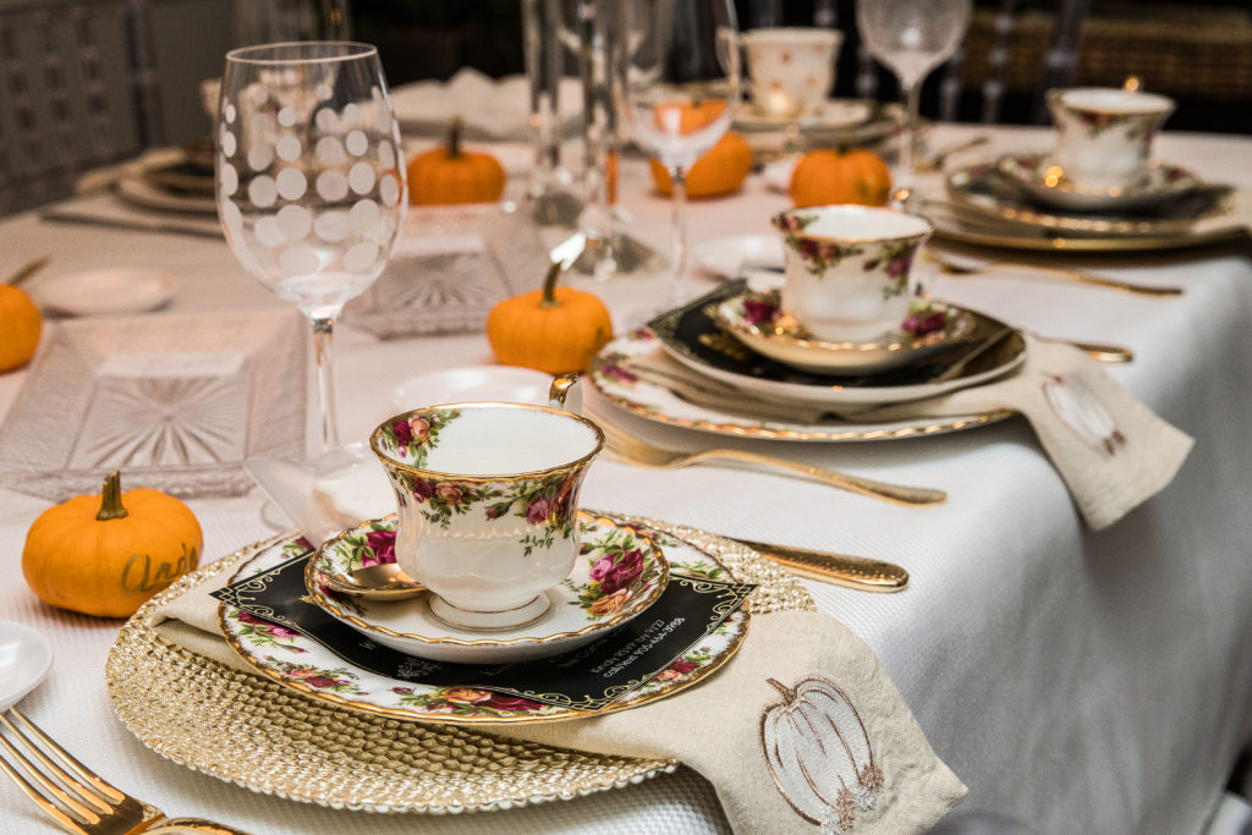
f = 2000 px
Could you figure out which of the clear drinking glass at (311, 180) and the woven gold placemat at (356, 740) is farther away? the clear drinking glass
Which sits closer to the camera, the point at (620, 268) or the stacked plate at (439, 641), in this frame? the stacked plate at (439, 641)
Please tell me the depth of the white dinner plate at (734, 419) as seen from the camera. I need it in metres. 1.20 m
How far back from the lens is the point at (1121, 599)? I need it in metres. 1.29 m
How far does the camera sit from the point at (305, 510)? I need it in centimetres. 107 cm
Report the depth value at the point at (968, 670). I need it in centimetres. 105 cm
